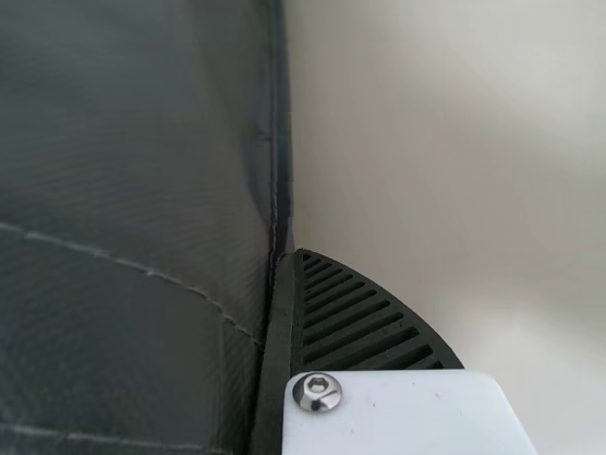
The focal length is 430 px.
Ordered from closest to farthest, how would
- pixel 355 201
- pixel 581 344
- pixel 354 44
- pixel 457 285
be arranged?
1. pixel 581 344
2. pixel 457 285
3. pixel 355 201
4. pixel 354 44

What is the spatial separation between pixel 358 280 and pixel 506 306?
99 millimetres

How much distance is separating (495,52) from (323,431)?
0.207m

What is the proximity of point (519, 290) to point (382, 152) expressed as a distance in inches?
3.72

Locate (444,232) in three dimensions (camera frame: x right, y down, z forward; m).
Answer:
(0.064, 0.002, 0.193)

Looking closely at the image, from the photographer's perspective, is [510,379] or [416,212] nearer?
[510,379]

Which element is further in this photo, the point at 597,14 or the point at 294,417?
the point at 597,14

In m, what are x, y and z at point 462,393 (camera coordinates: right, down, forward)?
(0.025, 0.025, 0.065)

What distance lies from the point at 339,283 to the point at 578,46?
17.0 centimetres

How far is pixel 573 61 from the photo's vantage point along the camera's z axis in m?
0.188

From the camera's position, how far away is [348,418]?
0.202ft

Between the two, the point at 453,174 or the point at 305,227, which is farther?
the point at 305,227

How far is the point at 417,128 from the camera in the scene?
21.6cm

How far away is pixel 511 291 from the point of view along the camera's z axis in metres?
0.172

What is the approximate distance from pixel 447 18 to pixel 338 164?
3.80 inches

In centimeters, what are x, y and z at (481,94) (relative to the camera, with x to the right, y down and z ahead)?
(8.5, -6.4, 20.5)

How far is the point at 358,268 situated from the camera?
0.208 metres

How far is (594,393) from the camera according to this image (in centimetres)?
14.8

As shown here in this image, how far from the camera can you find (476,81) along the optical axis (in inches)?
8.18

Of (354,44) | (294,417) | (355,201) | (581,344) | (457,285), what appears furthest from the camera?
(354,44)

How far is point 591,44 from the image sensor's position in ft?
0.611

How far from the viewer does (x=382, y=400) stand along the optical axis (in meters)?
0.064

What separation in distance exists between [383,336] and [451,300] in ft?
0.363
